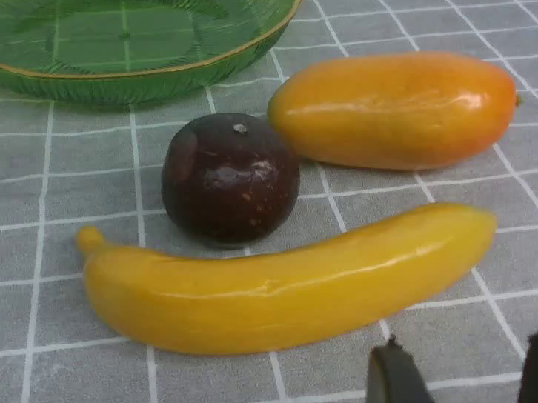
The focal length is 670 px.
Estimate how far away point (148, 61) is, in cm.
44.2
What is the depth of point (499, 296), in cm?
28.9
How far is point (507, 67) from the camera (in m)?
0.425
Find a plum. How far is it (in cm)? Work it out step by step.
Pixel: (230, 163)
Edge pixels: (161, 181), (299, 181)
Size in the image = 299 - 161 = 138 px
Real size ~ 6.2 cm
Distance = focal length * real size / size in the image = 670 * 6.2 / 138 = 30.1 cm
